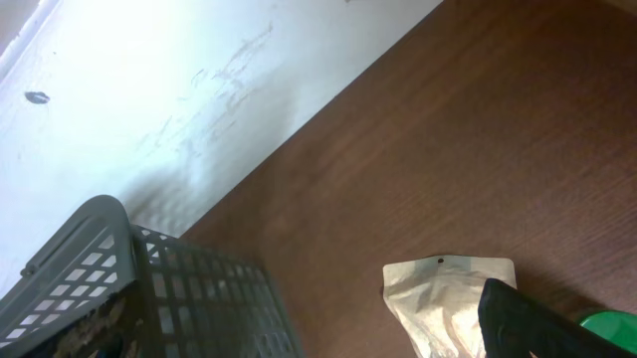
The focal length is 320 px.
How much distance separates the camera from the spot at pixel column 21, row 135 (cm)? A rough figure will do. Somewhere near 39 centimeters.
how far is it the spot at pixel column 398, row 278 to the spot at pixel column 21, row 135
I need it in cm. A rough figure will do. roughly 50 centimeters
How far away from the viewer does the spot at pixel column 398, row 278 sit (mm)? Estimated at 419 millimeters.
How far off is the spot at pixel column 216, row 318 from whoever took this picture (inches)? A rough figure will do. Depth: 13 inches.
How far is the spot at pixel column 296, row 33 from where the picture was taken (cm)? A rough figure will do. The depth is 44 centimeters.
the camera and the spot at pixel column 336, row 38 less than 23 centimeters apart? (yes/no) No
